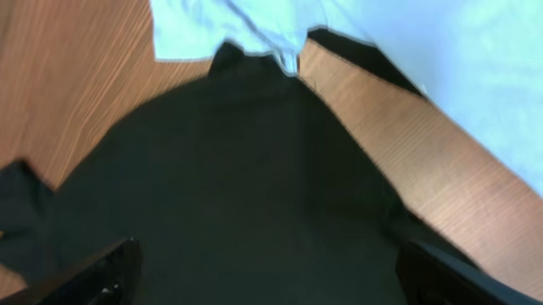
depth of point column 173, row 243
396 millimeters
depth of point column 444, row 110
268 millimeters
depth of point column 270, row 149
324 millimeters
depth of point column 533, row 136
258 millimeters
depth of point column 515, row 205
283 millimeters
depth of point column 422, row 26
253 millimeters
